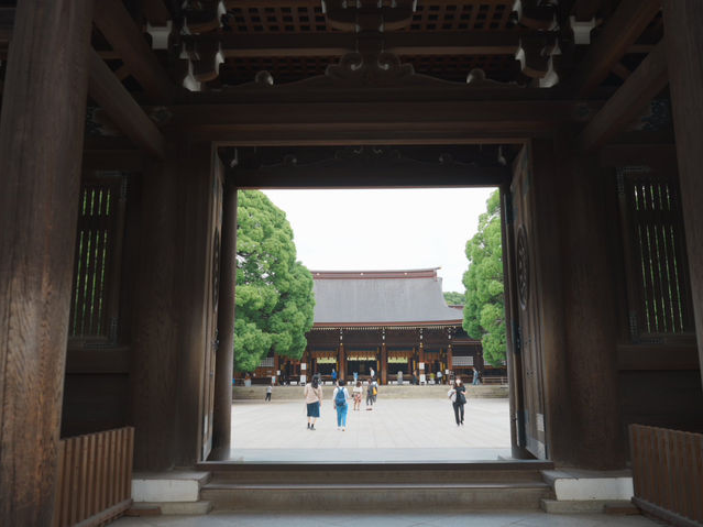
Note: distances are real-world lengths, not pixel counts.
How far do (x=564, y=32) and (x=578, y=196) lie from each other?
57.8 inches

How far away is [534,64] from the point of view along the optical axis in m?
4.85

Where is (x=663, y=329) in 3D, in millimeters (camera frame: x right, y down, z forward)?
(2683, 567, 4679)

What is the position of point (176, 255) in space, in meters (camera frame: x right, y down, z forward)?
(-1.52, -0.07, 4.74)

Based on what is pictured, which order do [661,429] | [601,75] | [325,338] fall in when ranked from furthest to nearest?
[325,338]
[601,75]
[661,429]

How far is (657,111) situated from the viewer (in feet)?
16.2

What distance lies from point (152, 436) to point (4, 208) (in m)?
2.36

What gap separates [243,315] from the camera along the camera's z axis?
19.9m

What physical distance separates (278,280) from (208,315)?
16165 millimetres

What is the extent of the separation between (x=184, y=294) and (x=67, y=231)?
5.87ft

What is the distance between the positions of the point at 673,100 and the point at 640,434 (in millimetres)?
2339

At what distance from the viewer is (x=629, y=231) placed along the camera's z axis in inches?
190

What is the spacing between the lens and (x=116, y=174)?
4.97 m

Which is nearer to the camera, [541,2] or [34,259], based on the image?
[34,259]

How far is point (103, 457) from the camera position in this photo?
3.65 metres

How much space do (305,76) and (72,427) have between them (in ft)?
13.4

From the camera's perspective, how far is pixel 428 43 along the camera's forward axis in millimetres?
4895

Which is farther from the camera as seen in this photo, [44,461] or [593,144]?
[593,144]

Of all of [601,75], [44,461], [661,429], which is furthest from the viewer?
[601,75]

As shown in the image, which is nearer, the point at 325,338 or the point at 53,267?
the point at 53,267

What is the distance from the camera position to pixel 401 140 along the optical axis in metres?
4.98

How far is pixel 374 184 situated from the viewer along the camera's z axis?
20.7ft

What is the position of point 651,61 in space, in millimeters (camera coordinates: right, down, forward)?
(1954, -1317, 3545)
